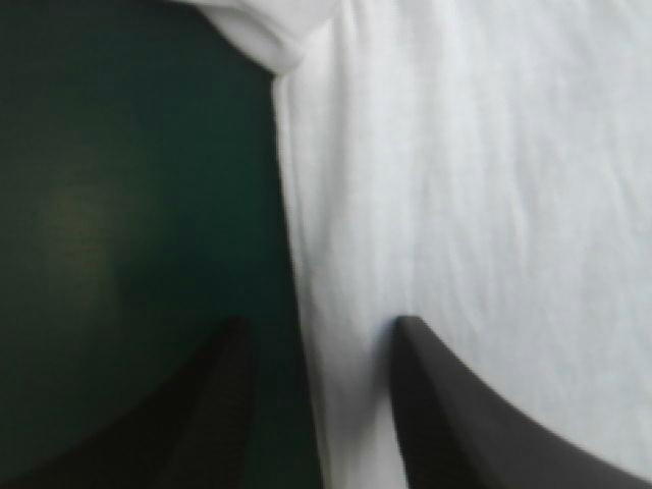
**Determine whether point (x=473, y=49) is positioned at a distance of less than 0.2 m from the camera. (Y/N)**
Y

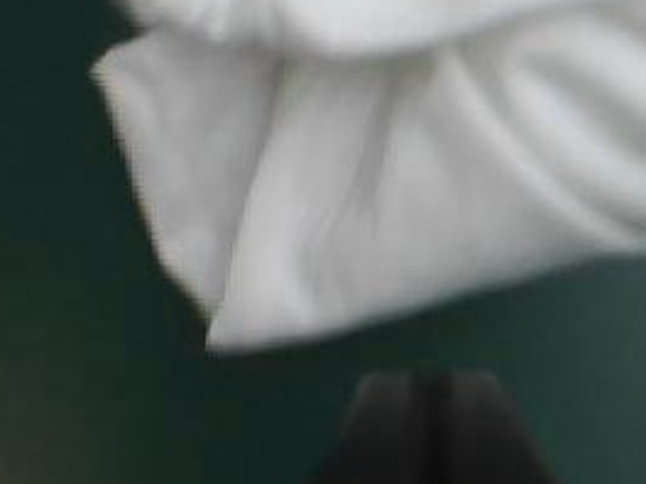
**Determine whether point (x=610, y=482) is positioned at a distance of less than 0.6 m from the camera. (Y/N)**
Y

